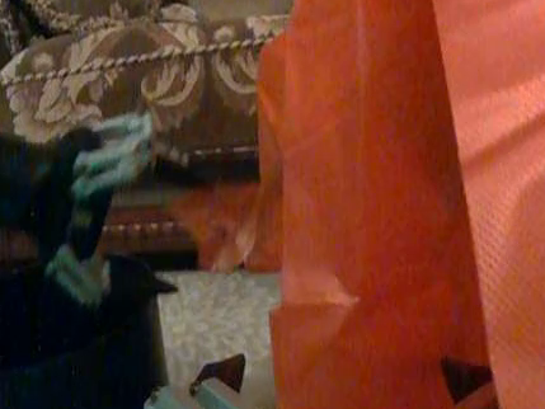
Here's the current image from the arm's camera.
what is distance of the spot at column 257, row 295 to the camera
39.9 in

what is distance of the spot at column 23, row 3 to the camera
40.0 in

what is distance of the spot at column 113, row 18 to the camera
41.4 in

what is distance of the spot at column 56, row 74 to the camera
36.2 in

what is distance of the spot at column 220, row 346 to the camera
34.3 in

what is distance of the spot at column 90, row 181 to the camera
12.4 in

